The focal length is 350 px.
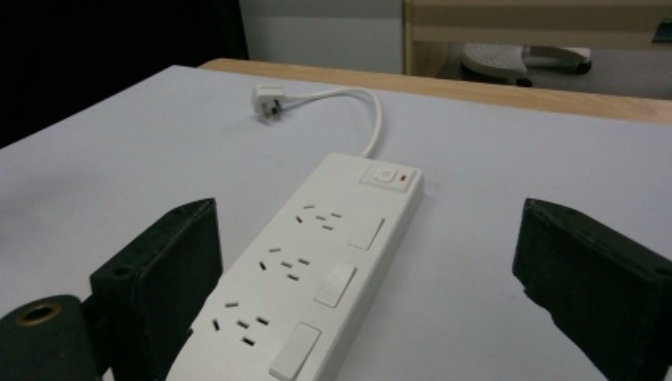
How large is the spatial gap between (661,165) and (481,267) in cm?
18.4

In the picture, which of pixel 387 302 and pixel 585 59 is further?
pixel 585 59

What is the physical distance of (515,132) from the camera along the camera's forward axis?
33.2 centimetres

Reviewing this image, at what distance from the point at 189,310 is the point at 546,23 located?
1.495m

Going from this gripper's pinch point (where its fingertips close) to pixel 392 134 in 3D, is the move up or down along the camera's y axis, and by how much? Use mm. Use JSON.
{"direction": "up", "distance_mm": 65}

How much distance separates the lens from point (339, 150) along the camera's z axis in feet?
1.143

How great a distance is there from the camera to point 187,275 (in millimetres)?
78

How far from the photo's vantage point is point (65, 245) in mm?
294

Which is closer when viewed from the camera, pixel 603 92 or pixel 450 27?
pixel 450 27

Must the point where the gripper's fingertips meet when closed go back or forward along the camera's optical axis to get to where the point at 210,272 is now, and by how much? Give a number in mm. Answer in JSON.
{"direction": "back", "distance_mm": 24}

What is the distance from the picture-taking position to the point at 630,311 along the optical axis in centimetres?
6.3

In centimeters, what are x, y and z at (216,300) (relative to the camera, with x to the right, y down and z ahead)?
(-7.0, 6.5, 20.2)

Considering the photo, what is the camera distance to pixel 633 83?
1.500 metres

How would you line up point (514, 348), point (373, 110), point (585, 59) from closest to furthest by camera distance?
point (514, 348)
point (373, 110)
point (585, 59)

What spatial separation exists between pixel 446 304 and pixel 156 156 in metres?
0.344

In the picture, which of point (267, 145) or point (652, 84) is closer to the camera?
point (267, 145)

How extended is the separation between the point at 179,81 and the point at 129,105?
0.091 m

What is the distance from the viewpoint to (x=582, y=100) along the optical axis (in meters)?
0.387

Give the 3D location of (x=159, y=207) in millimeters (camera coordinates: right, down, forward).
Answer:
(-162, 16, 317)

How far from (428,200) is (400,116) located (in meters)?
0.138

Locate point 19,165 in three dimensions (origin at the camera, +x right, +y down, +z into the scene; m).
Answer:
(-0.386, -0.030, 0.418)

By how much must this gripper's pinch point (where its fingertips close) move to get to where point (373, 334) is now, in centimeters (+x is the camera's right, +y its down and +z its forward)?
(1.3, 7.7, 8.7)

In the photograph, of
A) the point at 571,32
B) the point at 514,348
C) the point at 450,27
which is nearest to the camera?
the point at 514,348

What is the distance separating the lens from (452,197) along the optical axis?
10.86 inches

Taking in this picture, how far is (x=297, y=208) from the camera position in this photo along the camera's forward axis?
253 millimetres

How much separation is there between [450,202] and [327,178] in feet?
0.327

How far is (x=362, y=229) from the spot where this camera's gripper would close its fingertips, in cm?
11.9
